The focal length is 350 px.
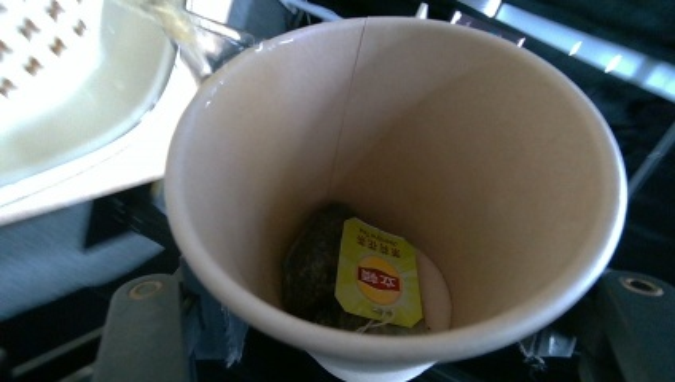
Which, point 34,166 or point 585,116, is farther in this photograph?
point 34,166

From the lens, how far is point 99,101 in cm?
13.6

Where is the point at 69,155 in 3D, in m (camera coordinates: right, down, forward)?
(-0.100, -0.013, 0.129)

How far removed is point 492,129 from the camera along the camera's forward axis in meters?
0.088

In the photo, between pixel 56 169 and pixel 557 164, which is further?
pixel 56 169

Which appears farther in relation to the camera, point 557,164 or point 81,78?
point 81,78

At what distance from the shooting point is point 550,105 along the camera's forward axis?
73mm

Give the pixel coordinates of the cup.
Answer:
(478,159)

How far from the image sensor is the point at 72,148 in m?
0.129

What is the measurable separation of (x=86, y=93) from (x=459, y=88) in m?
0.138

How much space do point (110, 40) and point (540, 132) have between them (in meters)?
0.155

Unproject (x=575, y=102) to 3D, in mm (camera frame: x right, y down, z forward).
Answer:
(47, -17, 68)

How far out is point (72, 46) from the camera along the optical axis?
12.9 centimetres

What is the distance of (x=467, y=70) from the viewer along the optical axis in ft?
0.283

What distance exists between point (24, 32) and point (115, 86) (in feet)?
0.099

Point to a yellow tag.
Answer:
(376, 276)

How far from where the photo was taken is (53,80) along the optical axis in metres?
0.127

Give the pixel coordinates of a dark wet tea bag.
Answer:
(311, 263)

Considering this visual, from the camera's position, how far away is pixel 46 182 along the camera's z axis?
12.7cm
